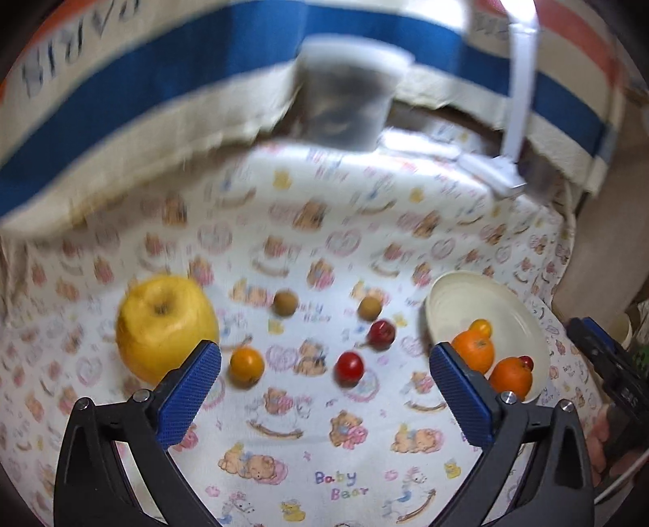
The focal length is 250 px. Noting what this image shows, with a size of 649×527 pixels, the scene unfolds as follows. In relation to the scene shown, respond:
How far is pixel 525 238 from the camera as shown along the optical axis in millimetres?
306

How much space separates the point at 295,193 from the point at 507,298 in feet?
1.056

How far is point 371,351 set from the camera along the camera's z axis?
230 millimetres

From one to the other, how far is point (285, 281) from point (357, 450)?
0.185m

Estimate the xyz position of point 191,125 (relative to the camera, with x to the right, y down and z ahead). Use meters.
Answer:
(-0.090, -0.099, 0.132)

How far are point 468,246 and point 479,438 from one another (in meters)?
0.298

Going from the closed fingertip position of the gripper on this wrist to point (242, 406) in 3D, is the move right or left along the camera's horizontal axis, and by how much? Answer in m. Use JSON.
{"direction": "left", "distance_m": 0.064}

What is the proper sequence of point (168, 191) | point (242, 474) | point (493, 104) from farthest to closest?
point (493, 104) → point (168, 191) → point (242, 474)

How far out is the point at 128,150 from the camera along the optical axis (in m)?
0.123

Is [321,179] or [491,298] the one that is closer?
[321,179]

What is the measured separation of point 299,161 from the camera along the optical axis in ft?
0.649

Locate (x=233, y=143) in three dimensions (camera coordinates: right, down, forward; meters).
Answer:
(-0.076, -0.107, 0.182)

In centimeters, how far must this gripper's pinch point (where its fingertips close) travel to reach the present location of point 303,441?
9.9

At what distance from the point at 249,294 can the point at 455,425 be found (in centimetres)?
24.7

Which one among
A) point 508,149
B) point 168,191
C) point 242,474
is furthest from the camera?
point 508,149

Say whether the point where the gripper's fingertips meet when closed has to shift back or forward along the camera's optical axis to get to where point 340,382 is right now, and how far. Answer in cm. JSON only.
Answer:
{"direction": "forward", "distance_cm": 7.0}

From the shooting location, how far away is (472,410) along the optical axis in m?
0.061

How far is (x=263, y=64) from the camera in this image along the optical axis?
4.95 inches

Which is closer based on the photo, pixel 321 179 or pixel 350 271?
pixel 321 179

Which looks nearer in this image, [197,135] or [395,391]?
[197,135]

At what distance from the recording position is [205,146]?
0.488 ft

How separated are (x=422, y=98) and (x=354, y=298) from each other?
9.74 inches

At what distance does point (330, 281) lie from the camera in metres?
0.281

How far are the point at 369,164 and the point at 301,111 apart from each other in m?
0.086

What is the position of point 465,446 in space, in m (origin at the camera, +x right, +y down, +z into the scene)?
(0.129, 0.159, 0.156)

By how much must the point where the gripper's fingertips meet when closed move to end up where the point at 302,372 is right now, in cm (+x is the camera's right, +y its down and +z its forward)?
(-1.7, 5.4, 7.3)

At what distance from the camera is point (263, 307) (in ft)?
0.819
